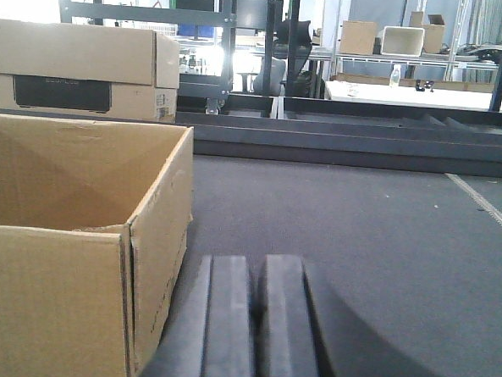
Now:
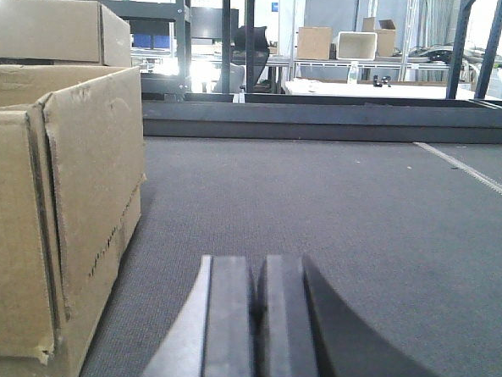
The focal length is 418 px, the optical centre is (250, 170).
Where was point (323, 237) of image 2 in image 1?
[345, 285]
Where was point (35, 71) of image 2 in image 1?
[106, 127]
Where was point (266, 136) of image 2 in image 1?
[301, 160]
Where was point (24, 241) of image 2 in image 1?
[111, 321]
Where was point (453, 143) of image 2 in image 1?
[485, 177]
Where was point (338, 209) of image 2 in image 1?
[361, 253]
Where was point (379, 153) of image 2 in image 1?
[409, 186]
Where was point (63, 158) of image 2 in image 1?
[140, 258]
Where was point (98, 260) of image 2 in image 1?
[157, 315]
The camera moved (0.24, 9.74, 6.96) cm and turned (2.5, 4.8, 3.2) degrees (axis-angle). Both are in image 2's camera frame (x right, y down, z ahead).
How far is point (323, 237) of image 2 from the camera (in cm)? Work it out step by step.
Same point in image 1: (345, 285)
Lens distortion: small
Corrected for the turn = (345, 285) rotated by (-2.5, -4.8, -3.2) degrees = (316, 298)
Shift in y = 298 - 237 = 61 px
Pixels from centre = 298 - 170 = 128 px
Depth = (focal length * move down - pixels from centre * move ahead) / shift = (418 * 9.74 - 128 * 6.96) / 61 = (4071.32 - 890.88) / 61 = 3180.44 / 61 = 52.1 cm
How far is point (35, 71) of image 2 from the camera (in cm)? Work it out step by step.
Same point in image 1: (106, 127)
Lens distortion: small
Corrected for the turn = (106, 127) rotated by (-2.5, -4.8, -3.2) degrees = (64, 154)
Shift in y = 154 - 71 = 83 px
Pixels from centre = 154 - 170 = -16 px
Depth = (focal length * move down - pixels from centre * move ahead) / shift = (418 * 9.74 - (-16) * 6.96) / 83 = (4071.32 - (-111.36)) / 83 = 4182.68 / 83 = 50.4 cm
